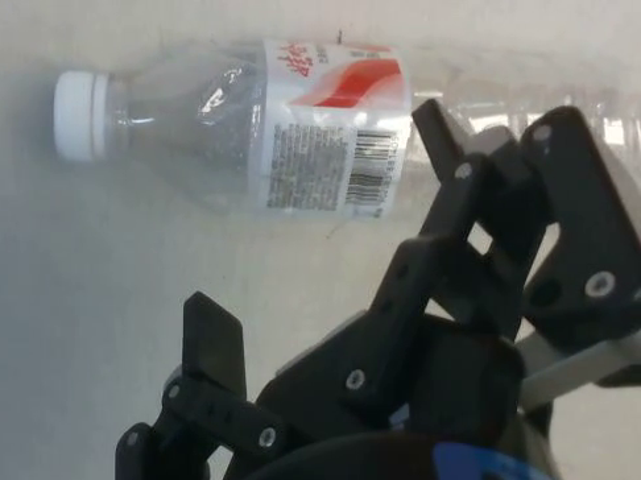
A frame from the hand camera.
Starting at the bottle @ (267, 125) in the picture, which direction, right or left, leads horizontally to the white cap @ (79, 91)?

left

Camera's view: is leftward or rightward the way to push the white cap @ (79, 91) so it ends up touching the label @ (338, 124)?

rightward

